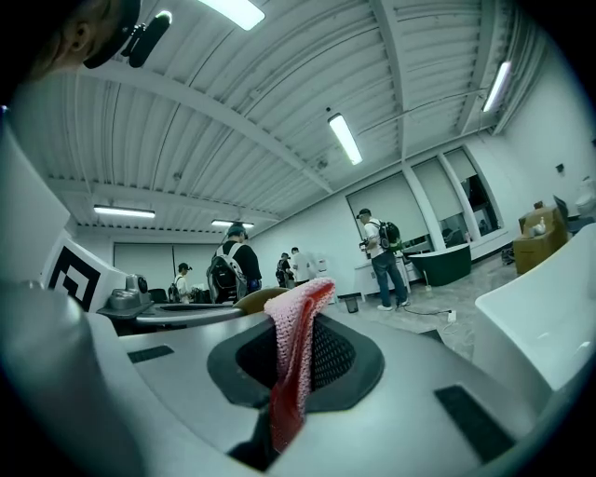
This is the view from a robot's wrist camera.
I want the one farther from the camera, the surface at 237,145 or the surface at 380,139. the surface at 380,139
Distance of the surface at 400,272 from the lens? about 2.34 m
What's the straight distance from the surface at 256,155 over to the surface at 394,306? about 3.34 m
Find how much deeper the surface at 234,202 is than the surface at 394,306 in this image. about 1.19 m
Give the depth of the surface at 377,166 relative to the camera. about 2.87 m
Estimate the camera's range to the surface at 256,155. about 2.01 m
